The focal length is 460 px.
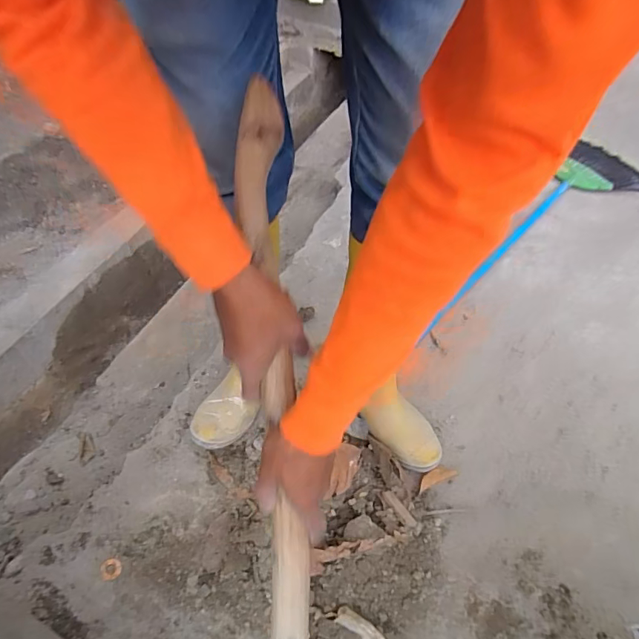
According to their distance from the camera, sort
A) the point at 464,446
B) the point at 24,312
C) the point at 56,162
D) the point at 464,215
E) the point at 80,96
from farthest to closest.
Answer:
1. the point at 56,162
2. the point at 24,312
3. the point at 464,446
4. the point at 80,96
5. the point at 464,215

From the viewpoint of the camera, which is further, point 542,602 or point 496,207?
point 542,602

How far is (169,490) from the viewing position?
739mm

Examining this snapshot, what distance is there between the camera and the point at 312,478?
42.6cm

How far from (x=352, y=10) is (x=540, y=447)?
2.280ft

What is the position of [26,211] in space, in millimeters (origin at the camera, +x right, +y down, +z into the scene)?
(-847, -291, 1352)

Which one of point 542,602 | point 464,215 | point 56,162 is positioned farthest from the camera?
point 56,162

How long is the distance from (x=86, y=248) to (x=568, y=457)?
49.29 inches

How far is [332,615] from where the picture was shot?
1.866ft

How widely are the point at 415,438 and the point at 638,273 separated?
694 mm

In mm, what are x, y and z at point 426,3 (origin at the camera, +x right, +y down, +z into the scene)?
(92, -272, 477)

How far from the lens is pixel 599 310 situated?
1.017 meters

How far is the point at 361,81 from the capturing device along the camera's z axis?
21.29 inches

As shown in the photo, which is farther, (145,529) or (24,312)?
(24,312)

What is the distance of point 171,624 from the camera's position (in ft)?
1.958

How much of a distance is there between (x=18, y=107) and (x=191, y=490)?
4.892 ft

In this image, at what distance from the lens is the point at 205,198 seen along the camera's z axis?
39.9 centimetres

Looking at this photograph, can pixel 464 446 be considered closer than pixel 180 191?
No

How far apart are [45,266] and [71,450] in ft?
1.856

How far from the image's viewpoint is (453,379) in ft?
2.937

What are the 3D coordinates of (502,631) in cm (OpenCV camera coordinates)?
(26.6, 45.6, 60.8)

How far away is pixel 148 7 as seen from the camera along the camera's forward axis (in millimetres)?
502

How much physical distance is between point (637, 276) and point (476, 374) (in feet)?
1.525
